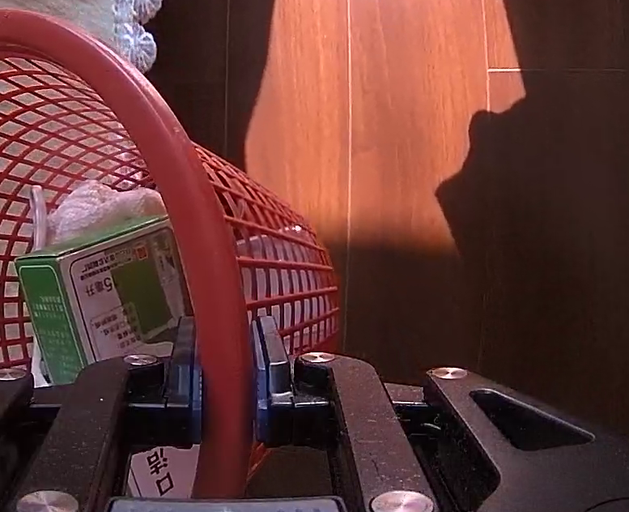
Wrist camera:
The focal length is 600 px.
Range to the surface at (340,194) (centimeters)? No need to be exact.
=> Roughly 67 centimeters
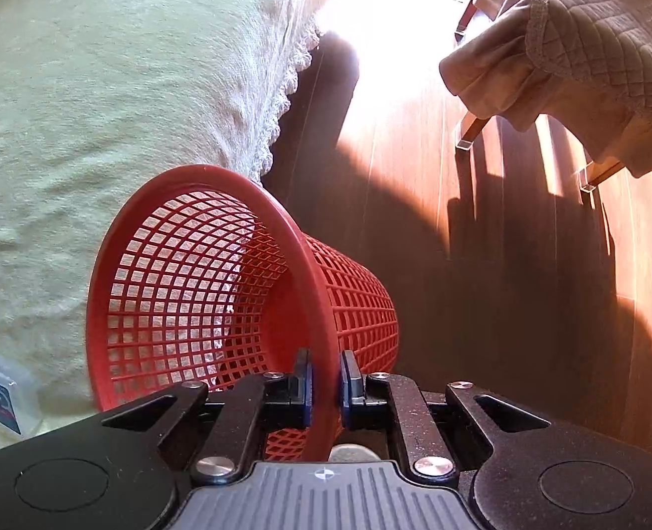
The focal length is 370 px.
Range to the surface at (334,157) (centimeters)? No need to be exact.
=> Roughly 74 centimeters
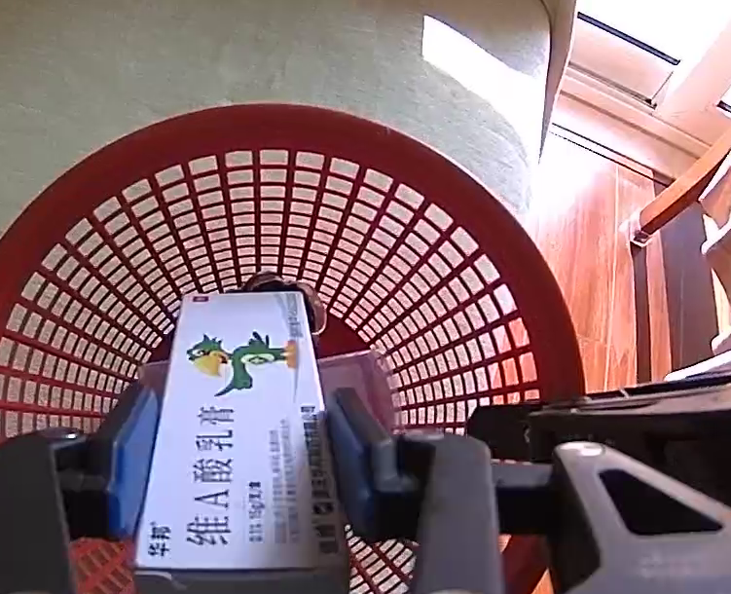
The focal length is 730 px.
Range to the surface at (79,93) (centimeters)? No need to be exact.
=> Roughly 49 centimeters
